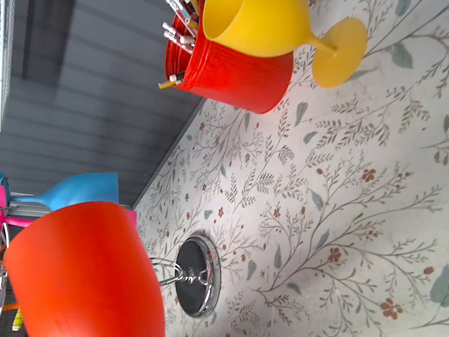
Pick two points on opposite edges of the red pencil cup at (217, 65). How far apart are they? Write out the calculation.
Physical span ≈ 18.2 cm
Endpoints: (166, 49), (287, 87)
Span in the image = sqrt((287 - 166)^2 + (87 - 49)^2) = 127 px
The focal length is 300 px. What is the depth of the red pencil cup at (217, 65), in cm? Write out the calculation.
Depth = focal length * physical span / span in the image = 300 * 18.2 / 127 = 43.0 cm
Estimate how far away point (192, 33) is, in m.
0.424
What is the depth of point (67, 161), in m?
0.809
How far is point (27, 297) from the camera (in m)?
0.163
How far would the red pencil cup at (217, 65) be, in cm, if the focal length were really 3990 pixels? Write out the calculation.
Depth = focal length * physical span / span in the image = 3990 * 18.2 / 127 = 571.8 cm
